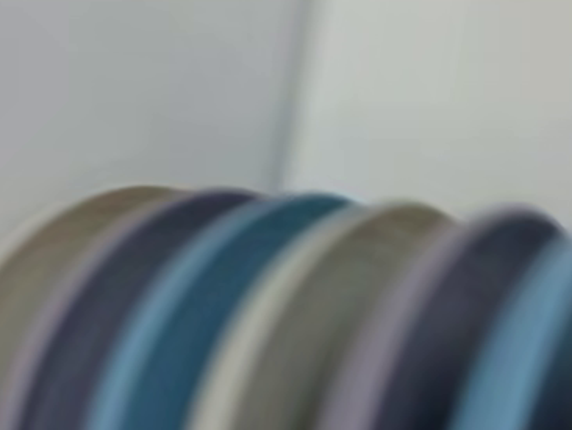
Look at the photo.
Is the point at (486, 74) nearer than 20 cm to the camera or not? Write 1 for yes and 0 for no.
0
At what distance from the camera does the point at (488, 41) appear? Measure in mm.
That's 431 mm.
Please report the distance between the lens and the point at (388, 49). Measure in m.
0.47 m, roughly.
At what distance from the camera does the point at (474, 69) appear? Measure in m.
Close to 0.43 m.
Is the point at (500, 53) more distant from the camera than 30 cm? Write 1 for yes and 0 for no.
1
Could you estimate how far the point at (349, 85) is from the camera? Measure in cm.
Depth: 48 cm.
